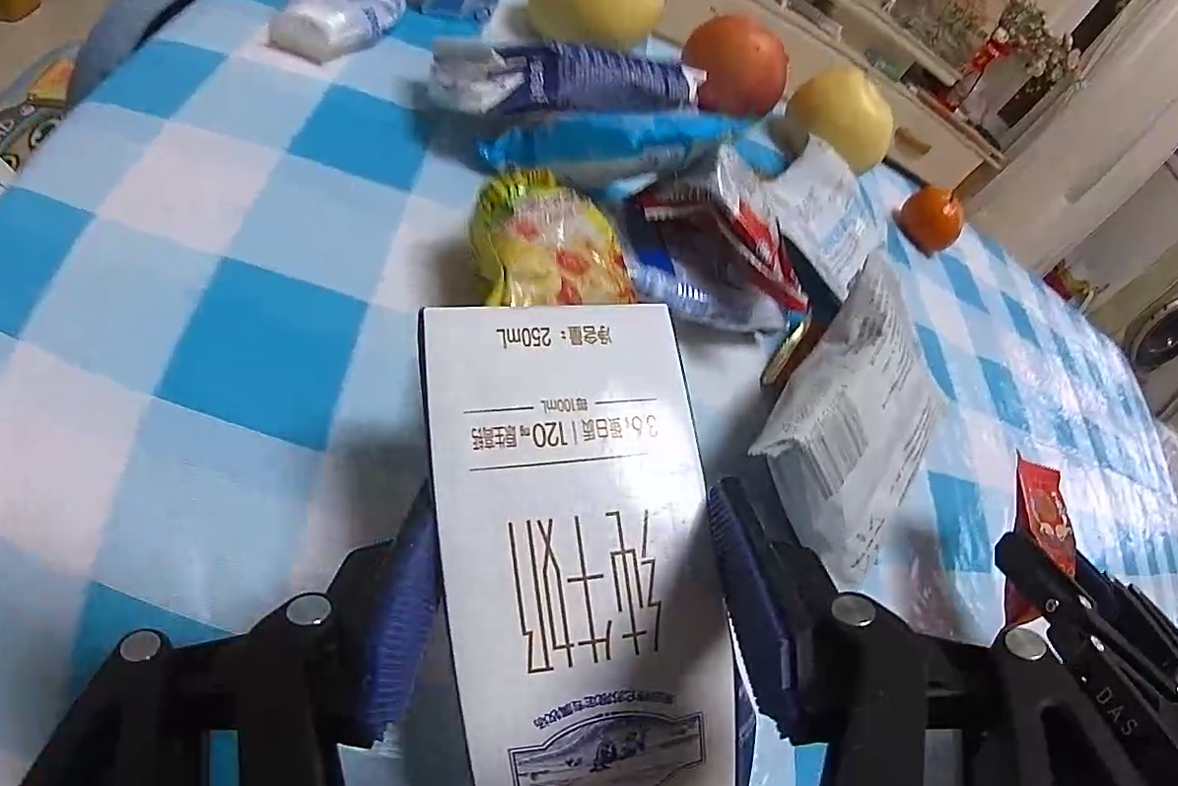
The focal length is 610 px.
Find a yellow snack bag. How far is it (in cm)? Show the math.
Position in the image: (544, 247)
Opposite edges: (470, 238), (615, 235)
Size in the image = sqrt((615 - 470)^2 + (238 - 235)^2) = 145 px
Actual size: about 4.7 cm
Distance = focal length * actual size / size in the image = 610 * 4.7 / 145 = 19.8 cm
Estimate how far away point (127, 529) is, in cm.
11.9
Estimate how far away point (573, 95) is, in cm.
23.0
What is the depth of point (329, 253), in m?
0.194
